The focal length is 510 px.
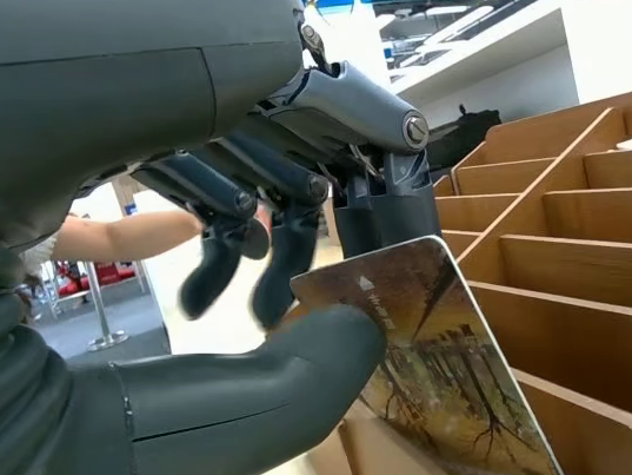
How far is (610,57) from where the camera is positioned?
447 millimetres

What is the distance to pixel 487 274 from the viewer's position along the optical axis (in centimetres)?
18.4

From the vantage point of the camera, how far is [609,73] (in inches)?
17.64

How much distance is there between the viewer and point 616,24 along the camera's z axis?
0.443 meters

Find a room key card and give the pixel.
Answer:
(443, 391)
